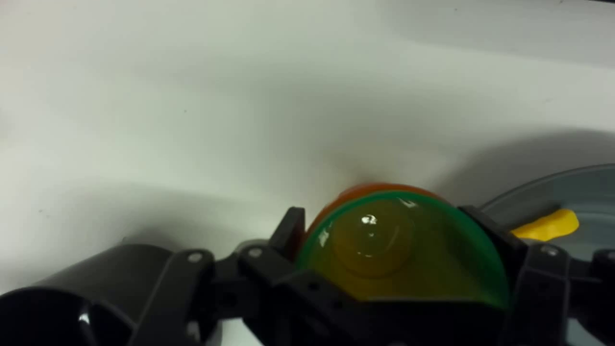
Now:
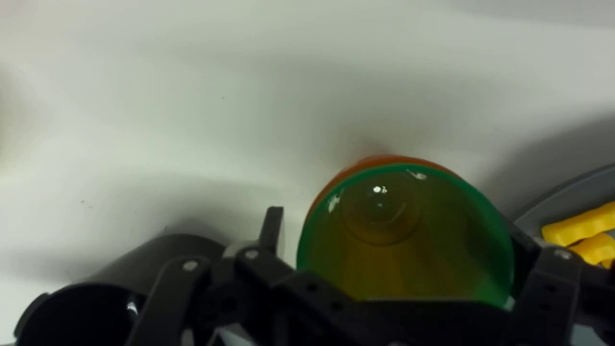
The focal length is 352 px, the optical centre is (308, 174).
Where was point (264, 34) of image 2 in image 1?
[228, 53]
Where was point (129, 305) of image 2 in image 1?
[81, 316]
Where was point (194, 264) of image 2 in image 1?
on the gripper
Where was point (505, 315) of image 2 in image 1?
on the gripper
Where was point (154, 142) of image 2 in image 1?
[117, 152]
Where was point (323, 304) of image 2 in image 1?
on the gripper
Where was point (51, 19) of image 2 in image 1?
[20, 31]
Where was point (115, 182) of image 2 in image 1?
[75, 192]
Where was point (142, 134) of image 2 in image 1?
[106, 144]
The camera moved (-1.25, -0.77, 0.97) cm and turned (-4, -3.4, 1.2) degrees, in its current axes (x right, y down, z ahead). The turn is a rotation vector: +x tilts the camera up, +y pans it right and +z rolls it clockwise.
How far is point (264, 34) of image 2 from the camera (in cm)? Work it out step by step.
In image 1: (228, 53)
Lens distortion: small
Without the rotation = (228, 53) rotated by (4, 3.4, -1.2) degrees = (245, 28)
Parallax in x = 245 − 264 = -19 px
Pixels from centre = 245 − 308 = -63 px
Depth = (focal length × move right − pixels from centre × move ahead) / parallax = (352 × (-1.25) − (-63) × 0.97) / (-19) = (-440 − (-61.11)) / (-19) = -378.89 / (-19) = 19.9 cm
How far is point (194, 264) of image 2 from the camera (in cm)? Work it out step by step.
In image 1: it moves with the camera, so can't triangulate
Depth ≈ 10.8 cm
